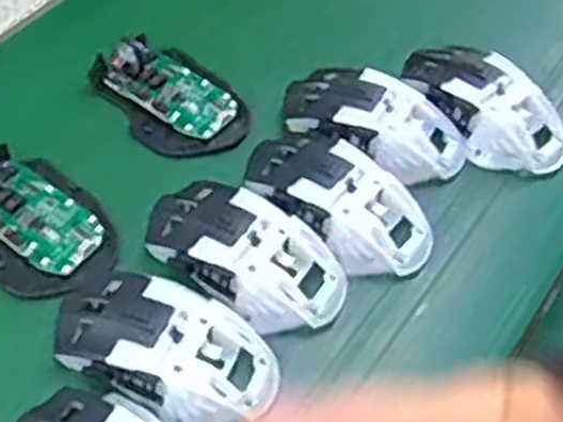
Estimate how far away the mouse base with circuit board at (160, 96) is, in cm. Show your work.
Endpoints: (102, 52), (231, 148)
Actual size ≈ 10.8 cm
Size in pixels = √((231 − 102)² + (148 − 52)²) = 161 px
Focal length ≈ 850 px
Depth = focal length × actual size / size in pixels = 850 × 10.8 / 161 = 57.0 cm
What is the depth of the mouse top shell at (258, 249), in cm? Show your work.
Endpoints: (163, 195), (337, 317)
Actual size ≈ 11.8 cm
Size in pixels = √((337 − 163)² + (317 − 195)²) = 213 px
Depth = focal length × actual size / size in pixels = 850 × 11.8 / 213 = 47.1 cm
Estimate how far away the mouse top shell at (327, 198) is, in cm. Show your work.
Endpoints: (267, 140), (419, 272)
Actual size ≈ 11.8 cm
Size in pixels = √((419 − 267)² + (272 − 140)²) = 201 px
Depth = focal length × actual size / size in pixels = 850 × 11.8 / 201 = 49.9 cm
